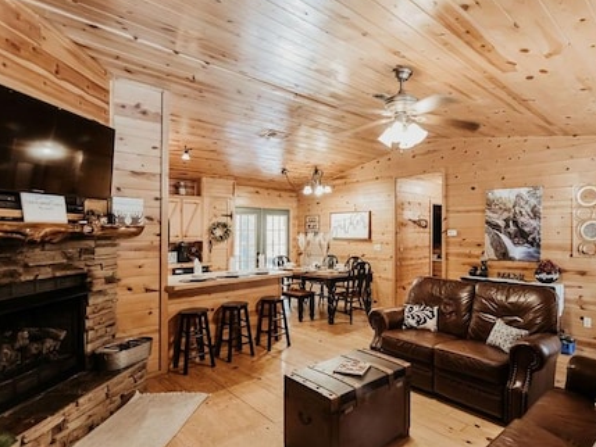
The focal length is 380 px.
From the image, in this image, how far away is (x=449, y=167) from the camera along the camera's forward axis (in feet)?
19.3

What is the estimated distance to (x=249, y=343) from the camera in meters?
4.66

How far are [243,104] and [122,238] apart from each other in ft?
6.19

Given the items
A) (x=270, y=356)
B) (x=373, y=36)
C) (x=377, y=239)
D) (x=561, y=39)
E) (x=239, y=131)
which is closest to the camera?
(x=561, y=39)

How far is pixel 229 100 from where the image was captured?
171 inches

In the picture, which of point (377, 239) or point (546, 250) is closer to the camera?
point (546, 250)

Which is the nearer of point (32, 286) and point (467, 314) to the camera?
point (32, 286)

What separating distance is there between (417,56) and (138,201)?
2.89 meters

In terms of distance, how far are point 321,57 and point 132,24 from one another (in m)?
1.33

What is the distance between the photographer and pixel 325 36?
264cm

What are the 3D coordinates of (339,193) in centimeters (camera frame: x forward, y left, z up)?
(805, -93, 63)

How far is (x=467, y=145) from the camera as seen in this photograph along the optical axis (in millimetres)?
5640

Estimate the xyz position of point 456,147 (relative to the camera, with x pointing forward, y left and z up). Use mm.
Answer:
(5782, -2532, 1200)

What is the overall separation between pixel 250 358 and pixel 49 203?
2.54 m

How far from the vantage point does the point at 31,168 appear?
2805 millimetres

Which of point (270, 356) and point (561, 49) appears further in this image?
point (270, 356)

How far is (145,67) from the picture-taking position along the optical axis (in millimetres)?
3597

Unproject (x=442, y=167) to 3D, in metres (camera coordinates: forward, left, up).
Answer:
(5.97, -2.38, 0.92)

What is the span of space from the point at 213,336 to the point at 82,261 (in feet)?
5.89

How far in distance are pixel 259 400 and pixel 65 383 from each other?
1453 millimetres

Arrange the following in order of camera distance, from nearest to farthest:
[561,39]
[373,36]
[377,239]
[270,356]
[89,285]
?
[561,39] → [373,36] → [89,285] → [270,356] → [377,239]

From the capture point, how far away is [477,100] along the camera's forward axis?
3.54 m

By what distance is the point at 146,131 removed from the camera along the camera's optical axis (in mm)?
4082
